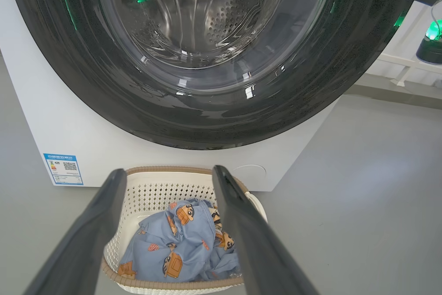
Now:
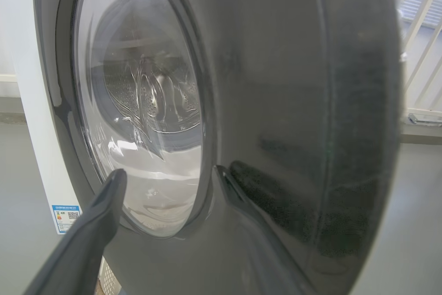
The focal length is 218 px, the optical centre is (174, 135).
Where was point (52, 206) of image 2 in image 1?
[44, 155]
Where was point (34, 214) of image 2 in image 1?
[26, 160]
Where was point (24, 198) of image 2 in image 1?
[15, 142]
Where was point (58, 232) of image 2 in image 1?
[54, 183]
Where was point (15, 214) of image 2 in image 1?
[5, 159]
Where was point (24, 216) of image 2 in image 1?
[15, 162]
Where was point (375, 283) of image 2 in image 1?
[394, 255]
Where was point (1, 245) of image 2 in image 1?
out of view
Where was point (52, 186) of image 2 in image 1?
[41, 131]
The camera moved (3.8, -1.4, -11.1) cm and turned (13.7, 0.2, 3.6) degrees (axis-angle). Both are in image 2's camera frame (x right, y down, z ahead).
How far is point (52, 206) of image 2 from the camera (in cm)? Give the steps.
Same point in image 1: (44, 155)
Lens distortion: small
Without the rotation = (44, 155) rotated by (-13.7, -0.2, -3.6) degrees = (39, 219)
Parallax in x = 39 - 52 = -13 px
Pixels from centre = 39 - 174 = -135 px
Depth = (focal length * move right - pixels from centre * move ahead) / parallax = (218 * 3.8 - (-135) * (-11.1)) / (-13) = (828.4 - 1498.5) / (-13) = -670.1 / (-13) = 51.5 cm
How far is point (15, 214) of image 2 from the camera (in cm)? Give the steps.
Same point in image 1: (5, 159)
Lens distortion: small
Without the rotation = (5, 159) rotated by (-13.7, -0.2, -3.6) degrees = (-3, 226)
Parallax in x = -3 - 15 = -18 px
Pixels from centre = -3 - 174 = -177 px
Depth = (focal length * move right - pixels from centre * move ahead) / parallax = (218 * 3.8 - (-177) * (-11.1)) / (-18) = (828.4 - 1964.7) / (-18) = -1136.3 / (-18) = 63.1 cm
